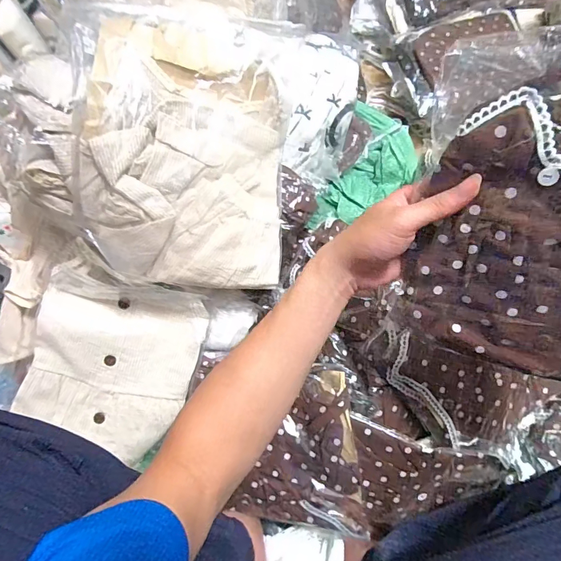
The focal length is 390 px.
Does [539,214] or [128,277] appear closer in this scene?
[539,214]

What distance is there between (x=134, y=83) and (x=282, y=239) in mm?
257

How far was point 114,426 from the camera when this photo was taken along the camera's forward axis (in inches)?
21.88

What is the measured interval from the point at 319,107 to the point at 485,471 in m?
0.550

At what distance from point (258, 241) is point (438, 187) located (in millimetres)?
257

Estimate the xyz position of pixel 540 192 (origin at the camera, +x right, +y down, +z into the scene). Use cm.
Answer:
(19.1, -6.4, 28.8)

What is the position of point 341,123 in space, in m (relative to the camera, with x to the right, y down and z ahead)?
(0.093, -0.239, 0.597)

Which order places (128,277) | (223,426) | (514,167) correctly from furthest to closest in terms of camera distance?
1. (128,277)
2. (223,426)
3. (514,167)

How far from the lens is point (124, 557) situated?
25.7 cm

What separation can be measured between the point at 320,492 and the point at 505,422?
269 millimetres

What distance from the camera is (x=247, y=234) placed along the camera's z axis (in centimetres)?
51.5

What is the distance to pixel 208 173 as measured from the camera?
477 millimetres

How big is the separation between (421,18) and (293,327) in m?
0.973

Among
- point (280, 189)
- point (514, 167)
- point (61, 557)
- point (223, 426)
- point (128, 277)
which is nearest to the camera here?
point (61, 557)

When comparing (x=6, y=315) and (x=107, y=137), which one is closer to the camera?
(x=107, y=137)

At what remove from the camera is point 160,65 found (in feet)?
1.425

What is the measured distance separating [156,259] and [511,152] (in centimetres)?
38.5

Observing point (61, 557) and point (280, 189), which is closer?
point (61, 557)

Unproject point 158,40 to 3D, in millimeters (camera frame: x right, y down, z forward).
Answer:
(-137, -269, 438)

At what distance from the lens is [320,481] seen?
49.4 cm

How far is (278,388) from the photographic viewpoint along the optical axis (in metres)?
0.368

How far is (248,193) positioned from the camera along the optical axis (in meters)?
0.517

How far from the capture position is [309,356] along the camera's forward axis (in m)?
0.377
